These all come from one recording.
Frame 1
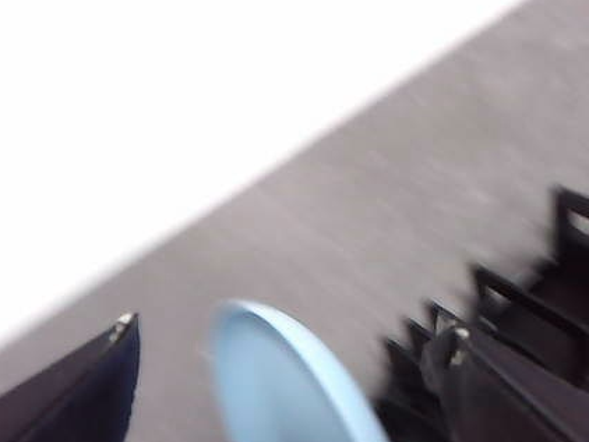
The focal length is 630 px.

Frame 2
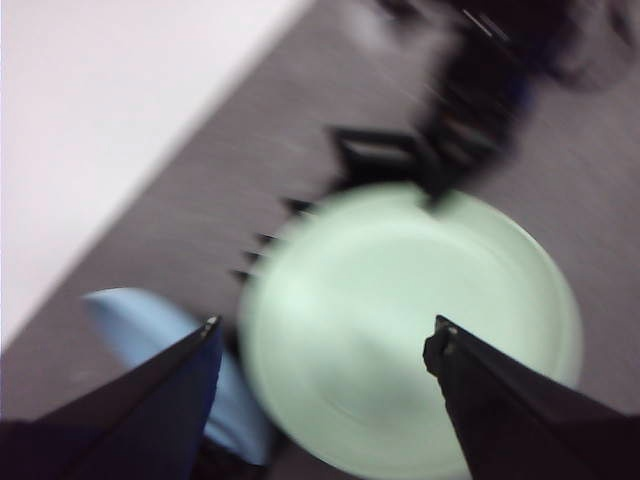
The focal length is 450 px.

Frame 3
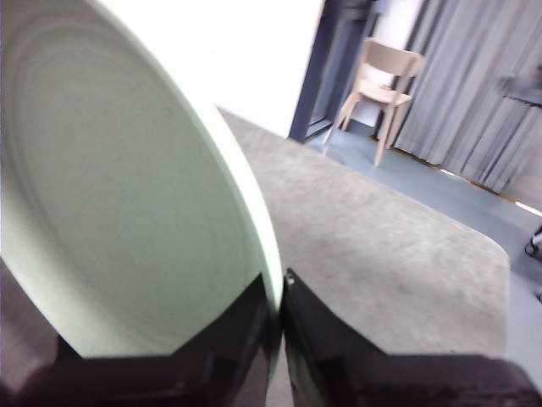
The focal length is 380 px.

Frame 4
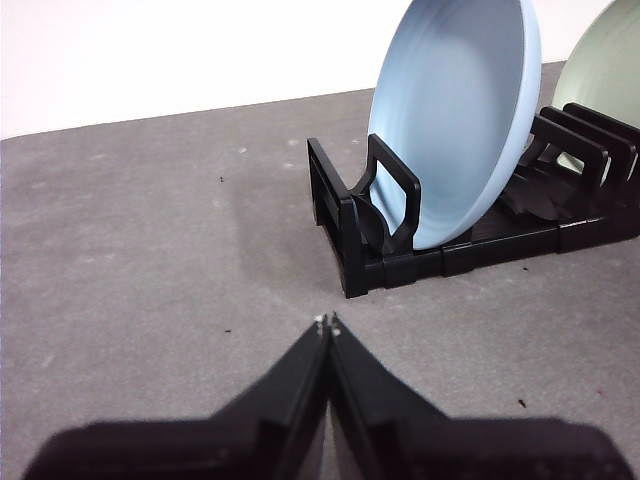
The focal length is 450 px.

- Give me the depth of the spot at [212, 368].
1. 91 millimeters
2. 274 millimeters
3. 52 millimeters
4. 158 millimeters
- 2. 274 millimeters
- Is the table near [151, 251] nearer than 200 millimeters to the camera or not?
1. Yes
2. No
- 2. No
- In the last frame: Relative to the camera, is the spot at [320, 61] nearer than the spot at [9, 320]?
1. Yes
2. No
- 2. No
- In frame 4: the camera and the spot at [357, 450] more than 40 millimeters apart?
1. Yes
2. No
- 1. Yes
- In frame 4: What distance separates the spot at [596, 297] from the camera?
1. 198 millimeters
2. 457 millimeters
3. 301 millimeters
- 3. 301 millimeters
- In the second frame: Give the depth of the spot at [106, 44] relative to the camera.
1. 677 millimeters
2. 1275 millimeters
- 1. 677 millimeters
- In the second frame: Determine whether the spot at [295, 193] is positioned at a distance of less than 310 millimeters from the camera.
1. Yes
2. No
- 2. No
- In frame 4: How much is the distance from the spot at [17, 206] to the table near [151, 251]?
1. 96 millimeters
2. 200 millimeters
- 2. 200 millimeters
